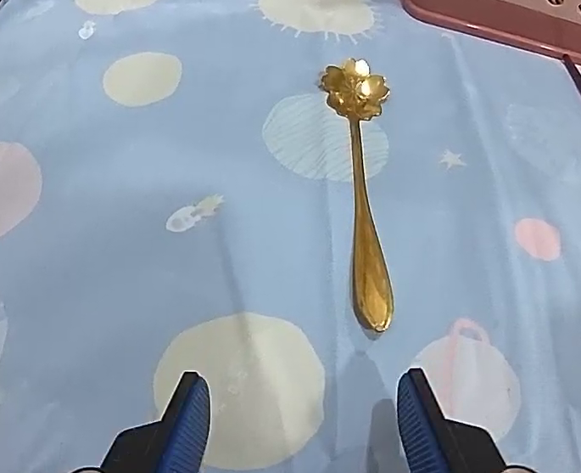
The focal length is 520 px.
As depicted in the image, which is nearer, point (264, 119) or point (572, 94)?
point (264, 119)

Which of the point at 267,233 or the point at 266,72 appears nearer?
the point at 267,233

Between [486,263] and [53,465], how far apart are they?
0.478ft

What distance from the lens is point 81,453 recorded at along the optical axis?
12.0cm

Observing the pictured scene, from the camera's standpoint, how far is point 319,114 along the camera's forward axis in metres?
0.20

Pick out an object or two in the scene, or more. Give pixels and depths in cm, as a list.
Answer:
- blue planet-print tablecloth [131,120]: 19.3 cm

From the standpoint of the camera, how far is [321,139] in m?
0.20

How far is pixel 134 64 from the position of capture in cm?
21.3

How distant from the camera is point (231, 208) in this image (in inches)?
6.75

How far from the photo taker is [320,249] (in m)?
0.17

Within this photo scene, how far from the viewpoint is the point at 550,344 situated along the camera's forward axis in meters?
0.15

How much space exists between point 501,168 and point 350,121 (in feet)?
0.21

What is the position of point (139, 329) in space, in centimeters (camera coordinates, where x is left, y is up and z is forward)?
(4.3, -2.6, 14.3)

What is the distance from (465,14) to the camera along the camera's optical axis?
0.830 ft

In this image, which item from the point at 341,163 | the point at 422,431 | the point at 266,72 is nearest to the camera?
the point at 422,431

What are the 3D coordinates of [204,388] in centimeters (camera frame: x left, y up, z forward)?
(2.0, -3.5, 11.8)

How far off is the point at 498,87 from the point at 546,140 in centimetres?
3.7
